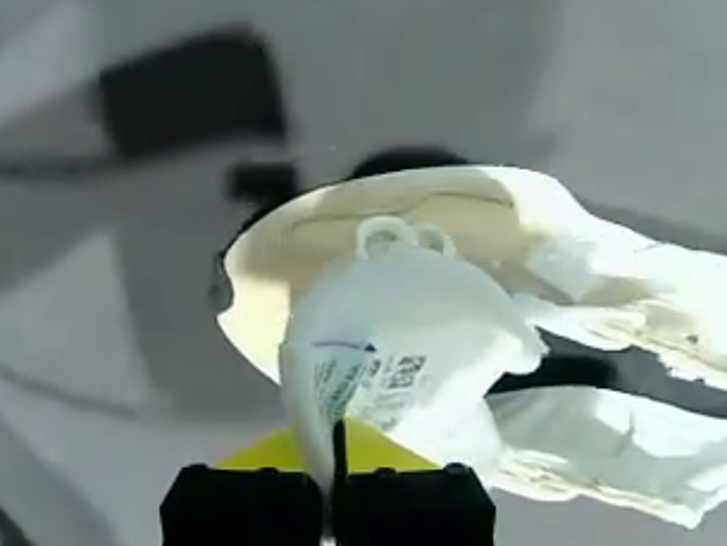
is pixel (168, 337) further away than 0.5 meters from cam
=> No.
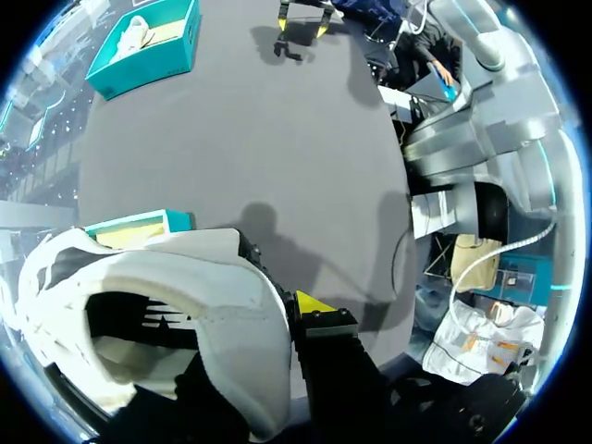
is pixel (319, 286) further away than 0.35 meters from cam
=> Yes.
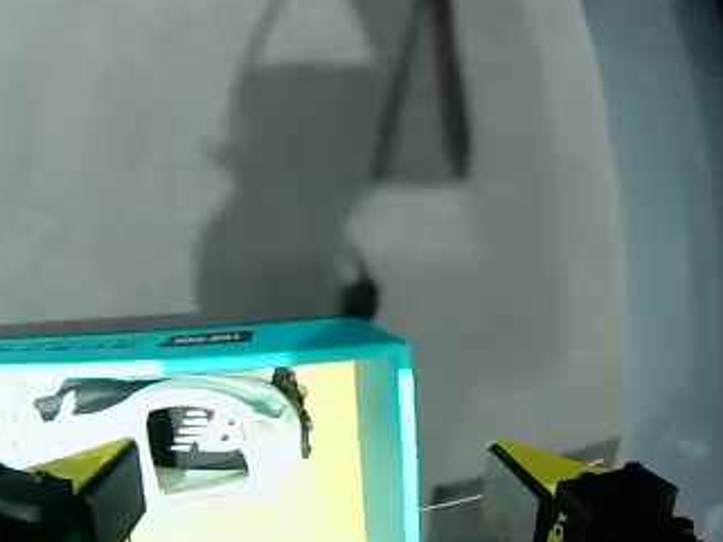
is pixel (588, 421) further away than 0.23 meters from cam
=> Yes.
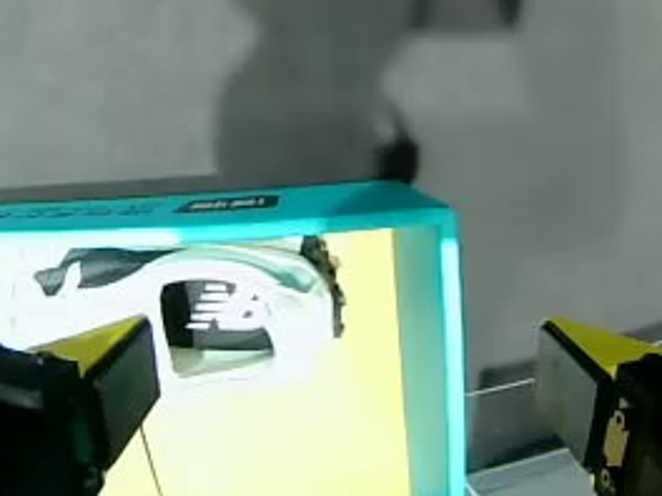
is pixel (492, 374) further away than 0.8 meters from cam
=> No.
